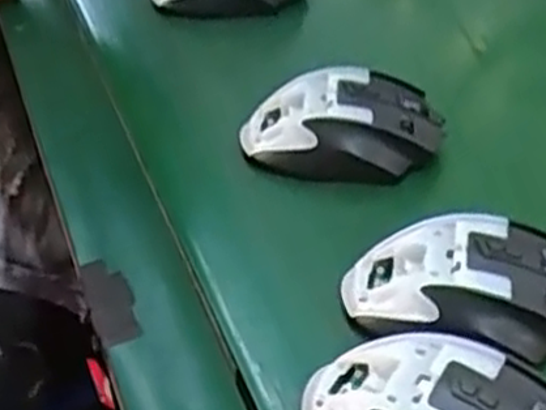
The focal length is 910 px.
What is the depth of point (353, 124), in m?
0.513
